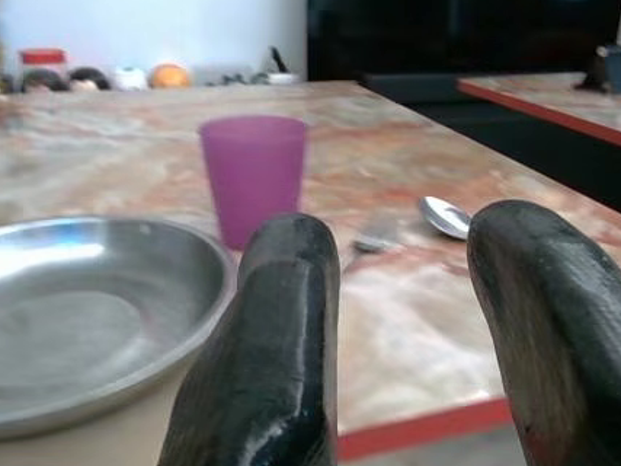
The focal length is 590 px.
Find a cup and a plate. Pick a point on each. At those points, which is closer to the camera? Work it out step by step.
Cup: at (256, 175), depth ≈ 36.5 cm
Plate: at (26, 328), depth ≈ 29.7 cm
Depths: 29.7 < 36.5
Closer: plate
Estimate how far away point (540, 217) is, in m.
0.088
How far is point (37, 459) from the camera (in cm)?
22.5
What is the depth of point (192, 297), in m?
0.315
